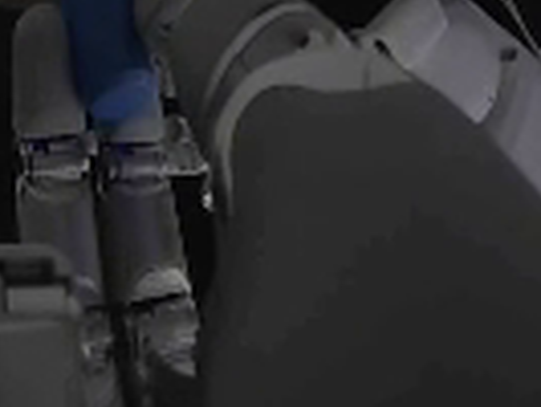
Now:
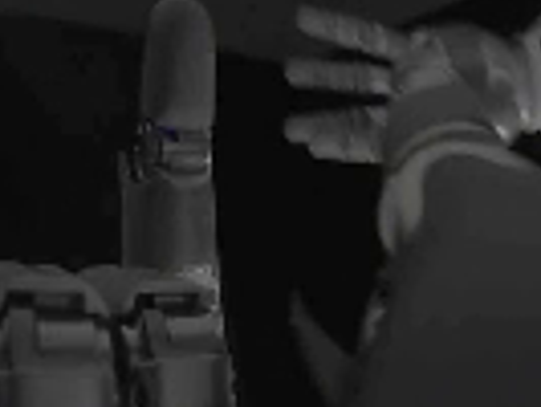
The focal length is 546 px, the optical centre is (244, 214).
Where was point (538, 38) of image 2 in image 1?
[374, 39]
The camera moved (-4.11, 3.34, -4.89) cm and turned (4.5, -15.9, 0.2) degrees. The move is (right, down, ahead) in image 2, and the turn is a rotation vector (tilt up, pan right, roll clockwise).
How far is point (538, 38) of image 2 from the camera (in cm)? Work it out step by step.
Same point in image 1: (374, 39)
Lens distortion: too large to triangulate
Depth ≈ 38.5 cm
